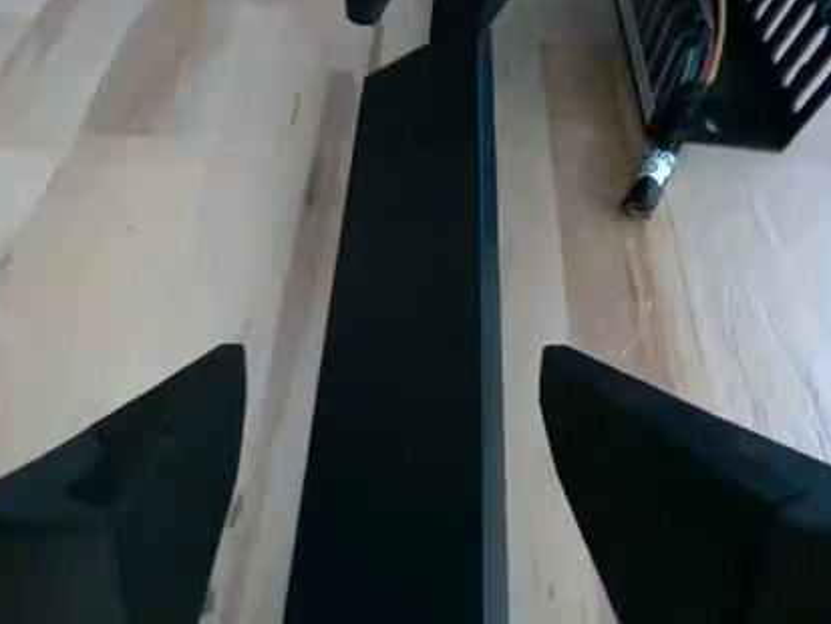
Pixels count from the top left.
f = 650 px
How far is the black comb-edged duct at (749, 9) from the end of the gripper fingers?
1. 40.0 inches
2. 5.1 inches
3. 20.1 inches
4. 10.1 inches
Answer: 4. 10.1 inches
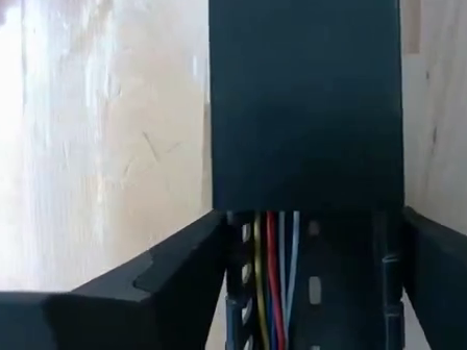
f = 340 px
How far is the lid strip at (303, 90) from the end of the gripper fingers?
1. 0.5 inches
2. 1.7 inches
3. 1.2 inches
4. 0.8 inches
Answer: 2. 1.7 inches
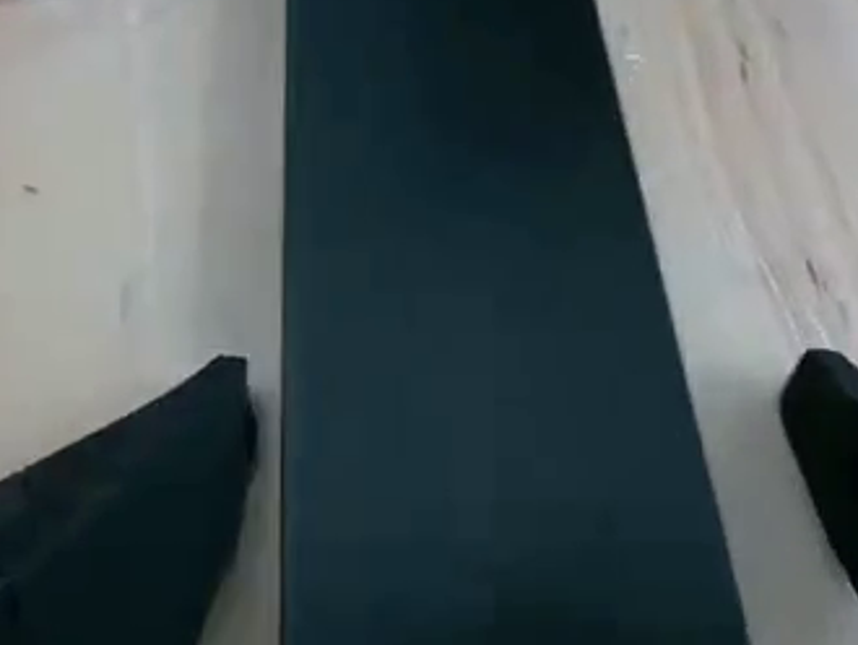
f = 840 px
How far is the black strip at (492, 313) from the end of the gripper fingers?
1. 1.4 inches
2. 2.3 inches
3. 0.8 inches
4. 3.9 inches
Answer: 3. 0.8 inches
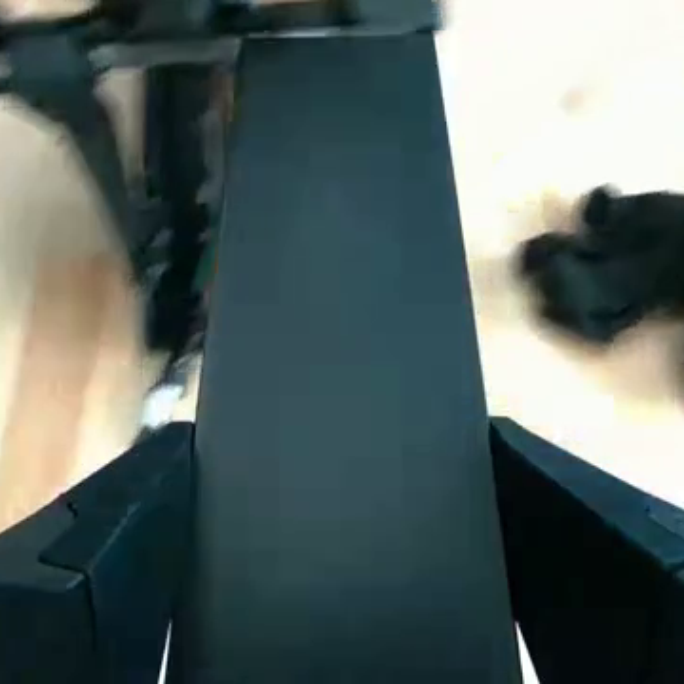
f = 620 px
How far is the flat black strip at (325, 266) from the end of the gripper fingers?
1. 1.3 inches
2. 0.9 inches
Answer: 1. 1.3 inches
